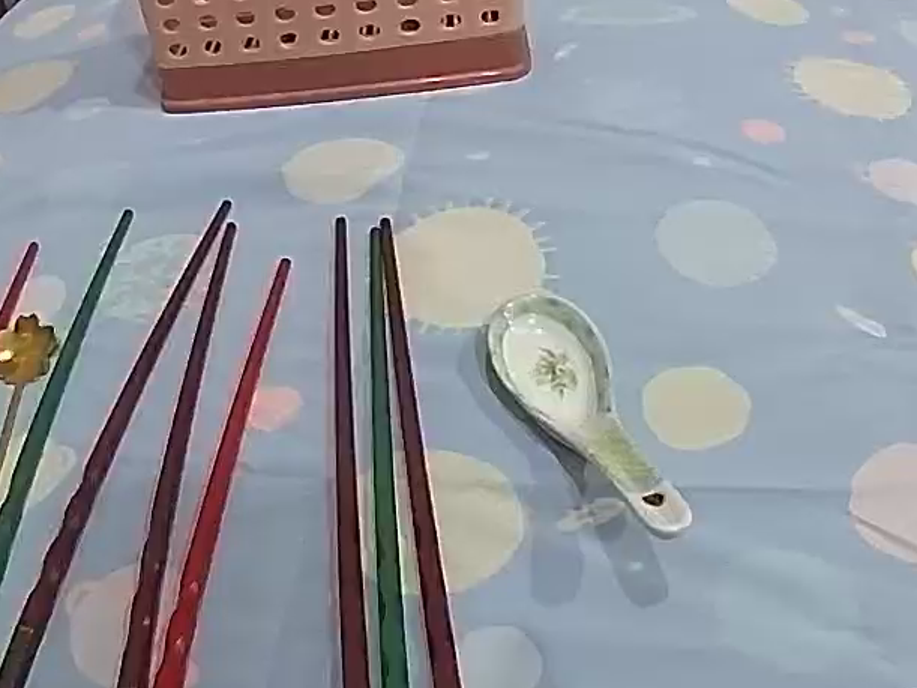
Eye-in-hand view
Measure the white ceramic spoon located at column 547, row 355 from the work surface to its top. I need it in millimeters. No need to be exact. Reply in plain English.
It stands 29 millimetres high.
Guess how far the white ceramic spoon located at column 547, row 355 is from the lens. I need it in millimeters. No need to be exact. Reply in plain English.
Maybe 311 millimetres.
